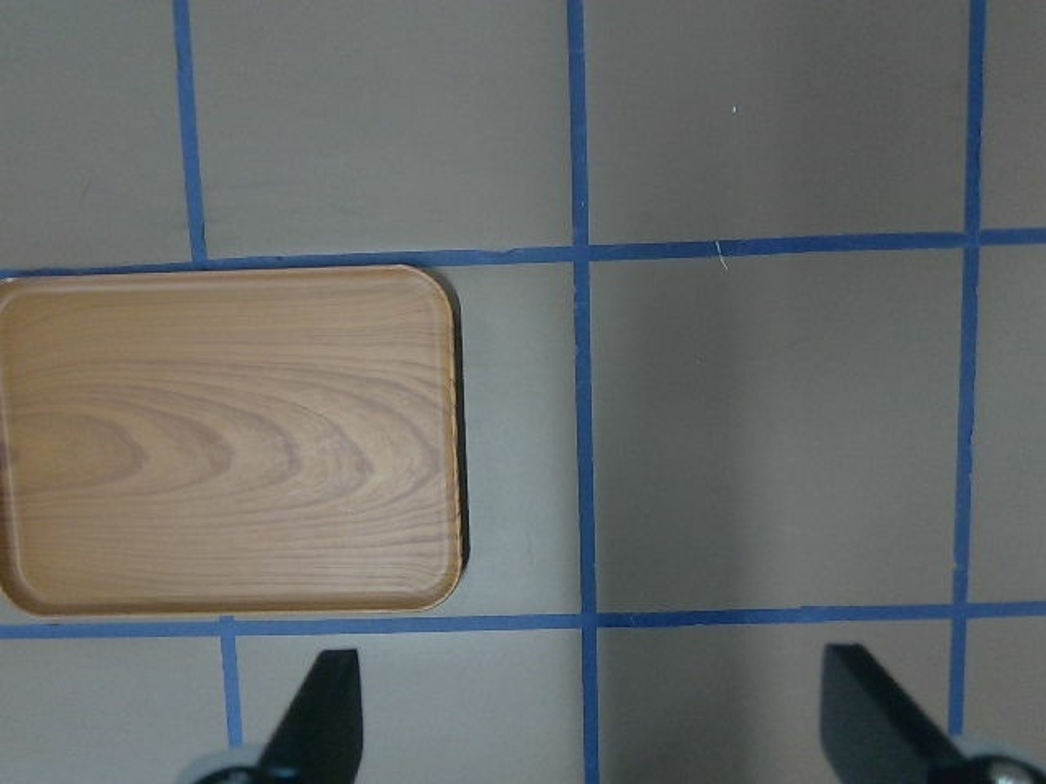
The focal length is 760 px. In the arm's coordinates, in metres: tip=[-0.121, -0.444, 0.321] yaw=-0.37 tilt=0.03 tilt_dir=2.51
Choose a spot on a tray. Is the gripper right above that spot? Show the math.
Tray: at (231, 441)
Spot straight below the gripper: (562, 432)
Error right in the image ≈ -0.218 m
Error up in the image ≈ -0.005 m
Image right, in the arm's axes = (cos(yaw), sin(yaw)) = (cos(-0.37), sin(-0.37)) = (0.932, -0.362)
Image up, in the arm's axes = (-sin(yaw), cos(yaw)) = (0.362, 0.932)
Move = error right × image right + error up × image up = -0.218 × (0.932, -0.362) + (-0.005) × (0.362, 0.932) = (-0.205, 0.074) m
New position = tip + move = (-0.121, -0.444) + (-0.205, 0.074) = (-0.326, -0.370) m
Length of the move = √((-0.205)² + 0.074²) = 0.218 m
Lined up (within 0.02 m)? 0.218 ≥ 0.02, so no
